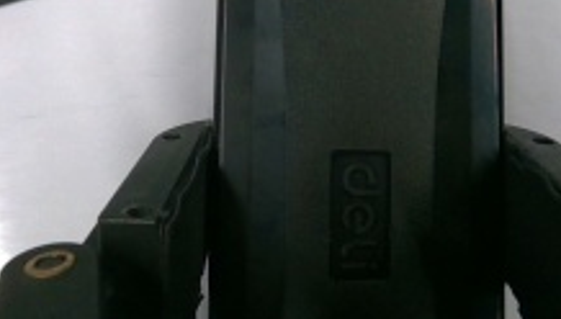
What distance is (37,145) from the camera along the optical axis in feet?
0.377

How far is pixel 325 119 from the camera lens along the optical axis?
0.268 feet

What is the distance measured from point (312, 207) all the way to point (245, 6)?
31 mm

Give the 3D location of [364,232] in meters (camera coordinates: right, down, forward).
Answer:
(0.012, 0.010, 0.081)

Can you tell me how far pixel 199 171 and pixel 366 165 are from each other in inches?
0.95

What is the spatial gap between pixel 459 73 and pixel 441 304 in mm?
34

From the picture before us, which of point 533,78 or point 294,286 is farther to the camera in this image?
point 533,78

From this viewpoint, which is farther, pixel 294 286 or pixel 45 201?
pixel 45 201

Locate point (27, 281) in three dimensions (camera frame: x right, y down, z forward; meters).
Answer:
(-0.026, 0.012, 0.059)

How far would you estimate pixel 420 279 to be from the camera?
0.267 ft

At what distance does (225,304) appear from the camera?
0.082 m

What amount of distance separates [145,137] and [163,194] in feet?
0.167

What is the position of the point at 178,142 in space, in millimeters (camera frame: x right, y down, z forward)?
(-15, -3, 86)

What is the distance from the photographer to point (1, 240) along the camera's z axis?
114mm

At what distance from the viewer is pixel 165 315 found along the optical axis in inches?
2.62

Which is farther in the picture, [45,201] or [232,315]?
[45,201]

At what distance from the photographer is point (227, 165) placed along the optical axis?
8.2cm

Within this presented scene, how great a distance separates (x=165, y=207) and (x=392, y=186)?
33mm

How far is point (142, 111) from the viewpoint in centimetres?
11.8

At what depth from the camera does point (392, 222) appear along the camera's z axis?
0.267ft

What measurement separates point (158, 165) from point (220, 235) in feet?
0.044
